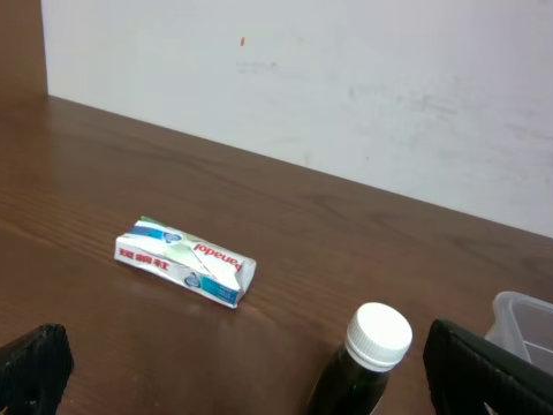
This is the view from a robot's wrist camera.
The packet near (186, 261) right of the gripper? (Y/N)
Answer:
N
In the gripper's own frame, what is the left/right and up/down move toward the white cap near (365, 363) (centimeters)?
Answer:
6.3 cm right / 7.7 cm down
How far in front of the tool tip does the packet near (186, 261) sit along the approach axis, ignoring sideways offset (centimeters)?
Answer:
20.0 cm
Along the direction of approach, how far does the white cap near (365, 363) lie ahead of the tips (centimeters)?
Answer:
6.1 cm
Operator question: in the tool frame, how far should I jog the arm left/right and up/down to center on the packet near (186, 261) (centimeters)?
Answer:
4.6 cm left / 11.1 cm down
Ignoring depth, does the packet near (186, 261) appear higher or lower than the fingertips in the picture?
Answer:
higher
